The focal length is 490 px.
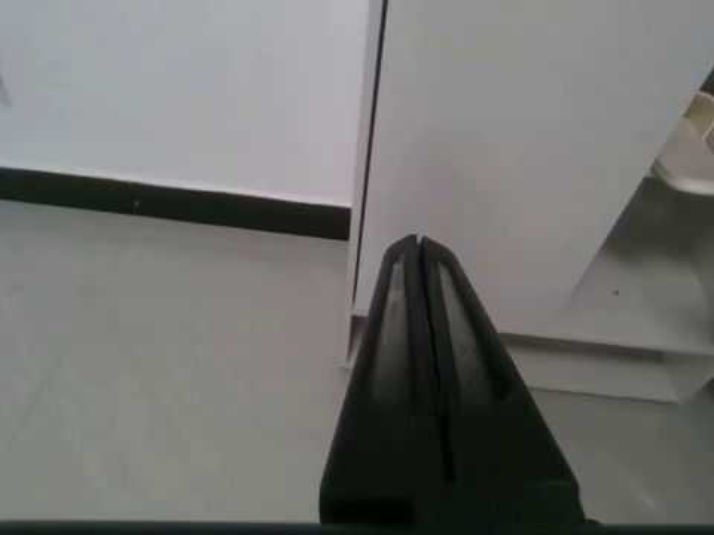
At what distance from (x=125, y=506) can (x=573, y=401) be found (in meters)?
0.52

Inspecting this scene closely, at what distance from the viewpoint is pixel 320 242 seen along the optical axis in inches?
27.41

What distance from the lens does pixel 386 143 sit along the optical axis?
1.175 feet

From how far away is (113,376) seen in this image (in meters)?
0.56

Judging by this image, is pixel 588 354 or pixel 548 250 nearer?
pixel 548 250

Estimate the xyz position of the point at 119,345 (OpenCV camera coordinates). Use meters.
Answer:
(-0.284, 0.094, 0.588)

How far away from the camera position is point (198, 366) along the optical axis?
1.896 ft

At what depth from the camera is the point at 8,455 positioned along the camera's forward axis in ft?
1.66

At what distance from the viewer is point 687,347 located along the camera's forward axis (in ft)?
1.61

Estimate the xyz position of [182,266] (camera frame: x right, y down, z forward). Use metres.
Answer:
(-0.236, -0.001, 0.663)

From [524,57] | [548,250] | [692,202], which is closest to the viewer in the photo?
[524,57]

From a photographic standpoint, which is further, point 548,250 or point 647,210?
point 647,210

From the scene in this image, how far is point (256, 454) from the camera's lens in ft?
1.70

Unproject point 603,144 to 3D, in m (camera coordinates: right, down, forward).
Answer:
(0.179, -0.089, 0.343)

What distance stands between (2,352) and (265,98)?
0.43m

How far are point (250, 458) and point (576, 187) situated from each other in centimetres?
41.5

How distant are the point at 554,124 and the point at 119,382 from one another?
20.54 inches

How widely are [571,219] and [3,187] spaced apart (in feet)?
2.44

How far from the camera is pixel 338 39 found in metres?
0.53

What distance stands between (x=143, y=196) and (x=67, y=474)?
1.194ft

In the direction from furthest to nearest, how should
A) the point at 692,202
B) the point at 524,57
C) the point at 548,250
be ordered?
the point at 692,202 > the point at 548,250 > the point at 524,57

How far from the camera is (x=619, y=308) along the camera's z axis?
52.2 centimetres

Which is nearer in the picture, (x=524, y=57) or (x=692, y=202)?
(x=524, y=57)
